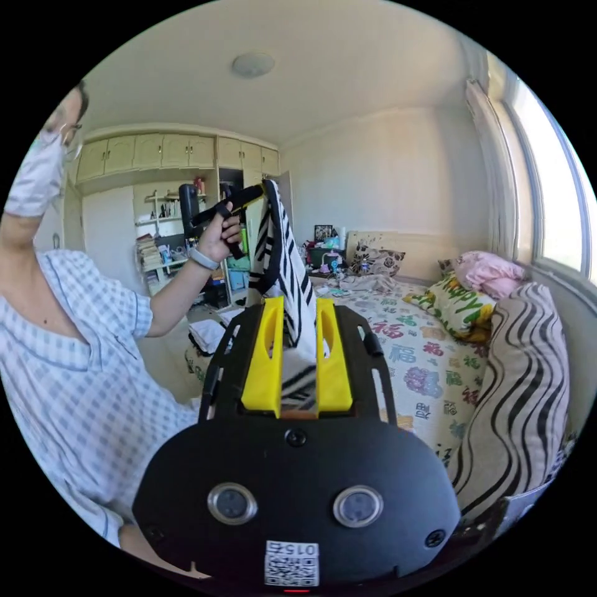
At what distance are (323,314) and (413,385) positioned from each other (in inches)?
25.85

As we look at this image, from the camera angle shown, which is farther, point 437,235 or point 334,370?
point 437,235

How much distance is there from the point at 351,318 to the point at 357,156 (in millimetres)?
2758

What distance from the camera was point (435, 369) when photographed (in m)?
0.58

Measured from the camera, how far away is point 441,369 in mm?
576

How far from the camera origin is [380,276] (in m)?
1.66

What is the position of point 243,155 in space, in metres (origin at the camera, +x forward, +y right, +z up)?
(2.102, -0.894, 2.349)

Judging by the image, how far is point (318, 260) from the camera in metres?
2.28

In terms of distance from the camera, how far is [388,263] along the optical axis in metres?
1.75

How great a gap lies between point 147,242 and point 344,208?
265.8cm

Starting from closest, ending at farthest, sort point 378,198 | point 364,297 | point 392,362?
point 392,362 → point 364,297 → point 378,198

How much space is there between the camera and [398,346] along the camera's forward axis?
0.76m

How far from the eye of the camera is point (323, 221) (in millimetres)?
2480

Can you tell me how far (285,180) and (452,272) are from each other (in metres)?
2.92

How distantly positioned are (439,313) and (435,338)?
0.30m

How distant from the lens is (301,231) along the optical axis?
279.4 cm

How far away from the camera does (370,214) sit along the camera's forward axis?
200.3 centimetres

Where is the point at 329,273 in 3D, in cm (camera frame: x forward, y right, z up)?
(214.9, 37.8, 37.6)

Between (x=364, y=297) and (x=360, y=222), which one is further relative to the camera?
(x=360, y=222)

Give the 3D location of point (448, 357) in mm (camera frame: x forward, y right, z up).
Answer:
(631, 708, -257)

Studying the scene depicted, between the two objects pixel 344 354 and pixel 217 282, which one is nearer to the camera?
pixel 344 354

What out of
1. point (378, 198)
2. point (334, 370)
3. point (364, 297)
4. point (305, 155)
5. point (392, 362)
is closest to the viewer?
point (334, 370)

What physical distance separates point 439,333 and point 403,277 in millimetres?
1139
